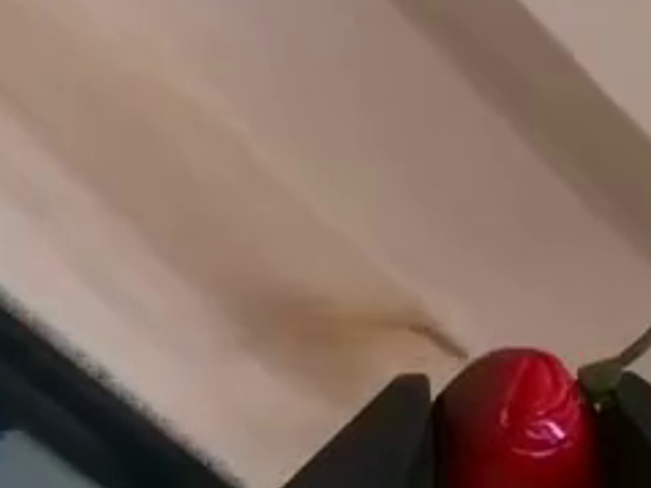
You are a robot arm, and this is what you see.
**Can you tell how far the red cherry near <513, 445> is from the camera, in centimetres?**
9.2

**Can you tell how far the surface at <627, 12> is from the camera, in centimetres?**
11.7

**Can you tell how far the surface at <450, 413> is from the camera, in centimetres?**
9.7

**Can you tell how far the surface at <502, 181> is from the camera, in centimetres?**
12.9

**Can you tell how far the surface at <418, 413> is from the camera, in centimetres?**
9.2

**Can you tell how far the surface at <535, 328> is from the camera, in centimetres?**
13.7

